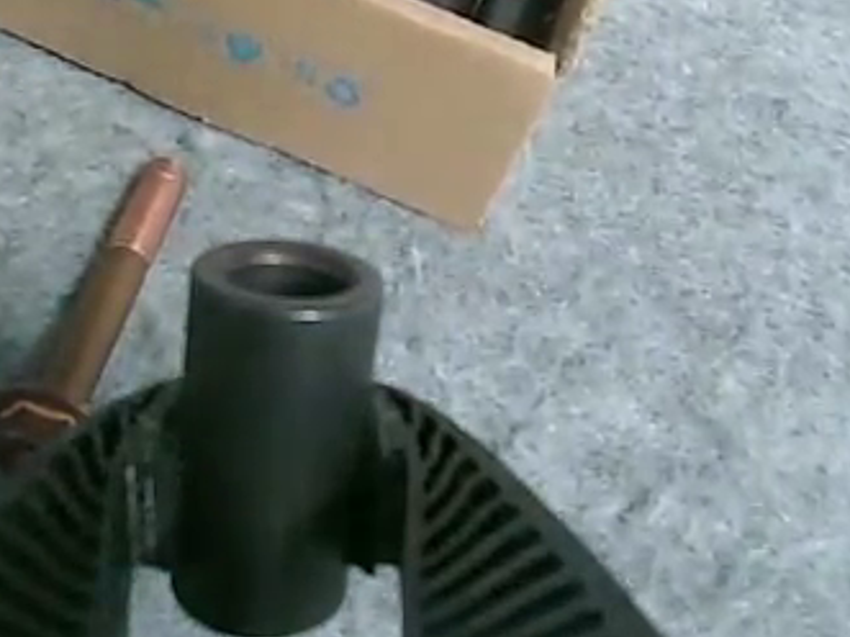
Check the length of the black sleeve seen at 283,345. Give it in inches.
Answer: around 1.6 inches
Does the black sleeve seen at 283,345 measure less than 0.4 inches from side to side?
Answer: no
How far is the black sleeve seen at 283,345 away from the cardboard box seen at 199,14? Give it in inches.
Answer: around 5.4 inches
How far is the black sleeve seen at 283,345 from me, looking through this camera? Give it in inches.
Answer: around 4.5 inches
